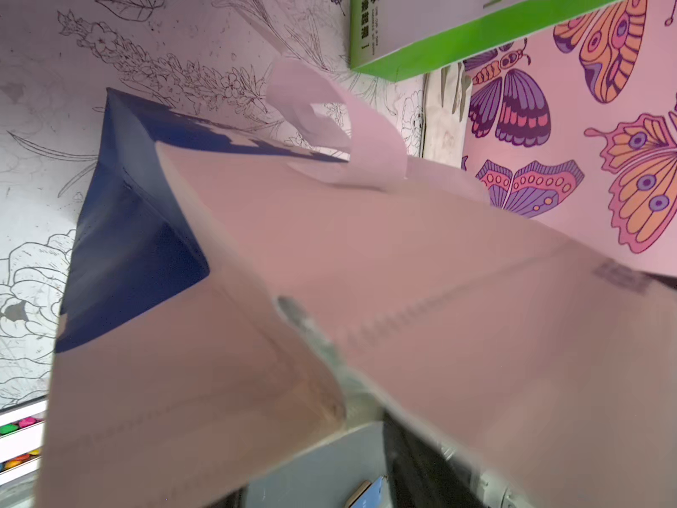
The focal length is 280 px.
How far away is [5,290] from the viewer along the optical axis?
20.1 cm

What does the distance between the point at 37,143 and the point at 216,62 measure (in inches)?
6.51

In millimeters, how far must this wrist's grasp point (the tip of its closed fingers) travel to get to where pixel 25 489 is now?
326

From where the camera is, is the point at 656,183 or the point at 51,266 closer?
the point at 51,266

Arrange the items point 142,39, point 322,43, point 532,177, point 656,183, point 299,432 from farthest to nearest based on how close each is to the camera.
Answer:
point 532,177 > point 656,183 > point 322,43 > point 142,39 > point 299,432

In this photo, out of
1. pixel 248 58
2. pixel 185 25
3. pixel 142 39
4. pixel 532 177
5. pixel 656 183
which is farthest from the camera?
pixel 532 177

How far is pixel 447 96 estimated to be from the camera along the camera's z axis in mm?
526

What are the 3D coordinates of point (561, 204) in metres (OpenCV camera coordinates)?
(0.395, -0.083, 0.532)

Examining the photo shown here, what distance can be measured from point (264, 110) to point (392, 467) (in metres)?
0.335

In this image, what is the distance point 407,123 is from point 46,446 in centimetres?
53.7

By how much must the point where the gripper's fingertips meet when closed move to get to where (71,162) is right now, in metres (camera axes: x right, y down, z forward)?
(-0.209, -0.118, 0.119)

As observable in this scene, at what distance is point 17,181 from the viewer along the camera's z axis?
196 millimetres

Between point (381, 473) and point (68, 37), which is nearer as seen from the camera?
point (381, 473)

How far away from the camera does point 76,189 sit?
21.9 centimetres

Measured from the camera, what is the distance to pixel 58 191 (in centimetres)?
21.2

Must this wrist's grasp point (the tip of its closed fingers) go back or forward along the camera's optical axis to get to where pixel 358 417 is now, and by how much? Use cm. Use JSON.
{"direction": "back", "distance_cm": 1.8}

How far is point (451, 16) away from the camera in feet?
0.938

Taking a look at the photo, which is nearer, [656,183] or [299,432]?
[299,432]

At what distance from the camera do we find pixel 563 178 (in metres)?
0.526

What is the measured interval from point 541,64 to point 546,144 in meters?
0.132

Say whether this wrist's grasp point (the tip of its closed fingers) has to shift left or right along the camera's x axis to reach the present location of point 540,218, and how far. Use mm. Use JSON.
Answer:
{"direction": "right", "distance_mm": 382}

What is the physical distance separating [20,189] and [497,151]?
703mm

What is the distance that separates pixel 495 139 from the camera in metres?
0.595

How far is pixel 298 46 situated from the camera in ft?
1.100

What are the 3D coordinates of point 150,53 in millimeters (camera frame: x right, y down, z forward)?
(-166, -166, 238)

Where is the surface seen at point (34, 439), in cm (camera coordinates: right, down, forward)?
(-26.1, 14.9, 22.8)

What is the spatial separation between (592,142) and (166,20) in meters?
0.623
